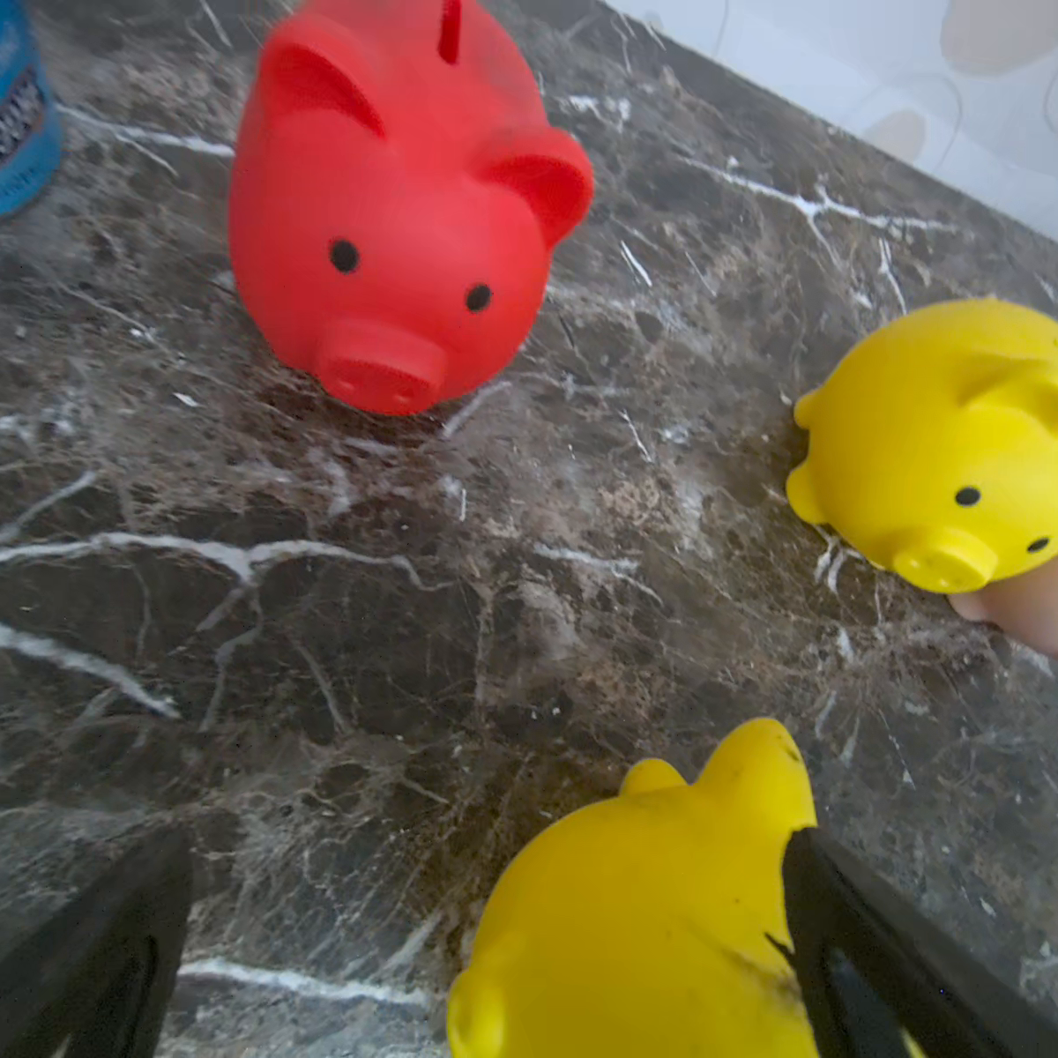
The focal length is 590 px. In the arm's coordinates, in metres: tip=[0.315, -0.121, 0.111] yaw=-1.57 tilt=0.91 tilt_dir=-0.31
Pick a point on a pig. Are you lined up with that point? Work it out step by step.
Pig: at (632, 917)
Spot straight below the gripper: (364, 824)
Error right in the image ≈ 0.041 m
Error up in the image ≈ -0.013 m
Image right, in the arm's axes = (cos(yaw), sin(yaw)) = (cos(-1.57), sin(-1.57)) = (0.001, -1.000)
Image up, in the arm's axes = (-sin(yaw), cos(yaw)) = (1.000, 0.001)
Move = error right × image right + error up × image up = 0.041 × (0.001, -1.000) + (-0.013) × (1.000, 0.001) = (-0.013, -0.041) m
New position = tip + move = (0.315, -0.121) + (-0.013, -0.041) = (0.302, -0.162) m
Length of the move = √((-0.013)² + (-0.041)²) = 0.043 m
Lined up (within 0.02 m)? 0.043 ≥ 0.02, so no
